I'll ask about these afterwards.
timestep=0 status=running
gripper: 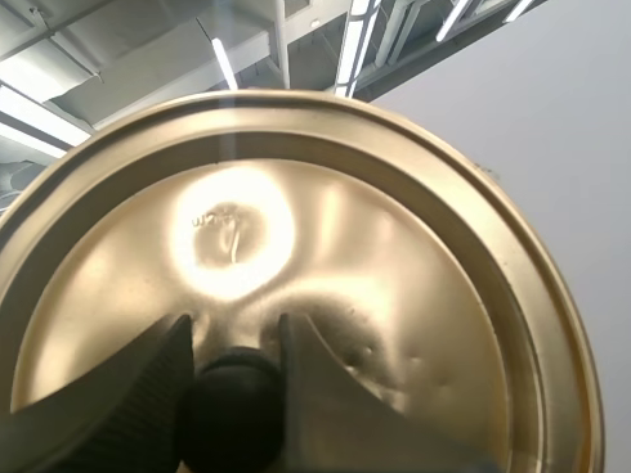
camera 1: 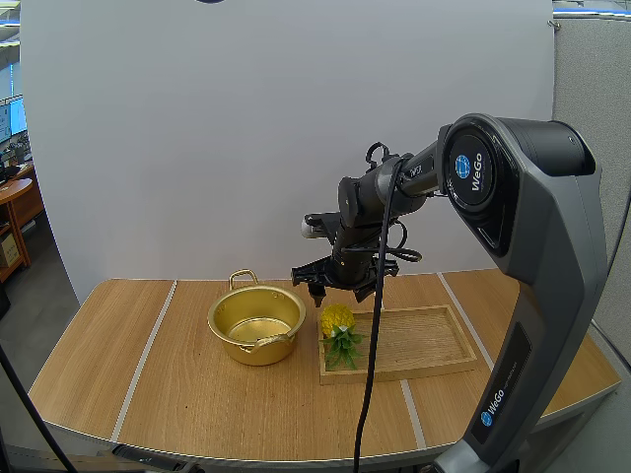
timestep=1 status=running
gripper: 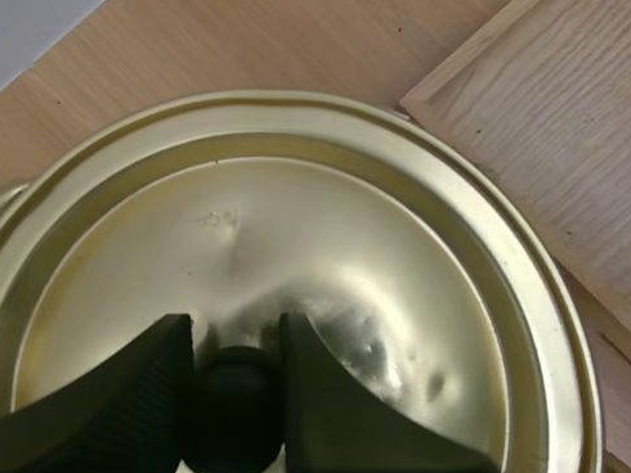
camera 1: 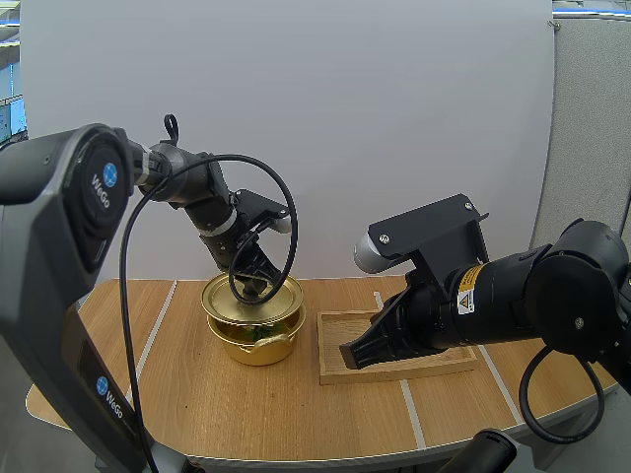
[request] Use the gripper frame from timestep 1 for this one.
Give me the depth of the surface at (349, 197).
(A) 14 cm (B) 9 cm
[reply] (A)
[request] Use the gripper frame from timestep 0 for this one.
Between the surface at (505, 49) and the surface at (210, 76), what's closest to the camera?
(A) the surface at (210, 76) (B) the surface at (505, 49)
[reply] (B)
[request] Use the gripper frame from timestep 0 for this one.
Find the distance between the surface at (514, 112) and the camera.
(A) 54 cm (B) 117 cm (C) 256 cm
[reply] (A)
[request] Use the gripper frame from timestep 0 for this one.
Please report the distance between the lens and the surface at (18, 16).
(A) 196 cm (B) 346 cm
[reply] (A)
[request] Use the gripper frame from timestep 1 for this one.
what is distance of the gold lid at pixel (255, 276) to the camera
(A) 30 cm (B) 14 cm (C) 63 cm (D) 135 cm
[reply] (B)
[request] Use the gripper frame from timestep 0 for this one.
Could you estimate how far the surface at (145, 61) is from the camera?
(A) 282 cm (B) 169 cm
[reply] (A)
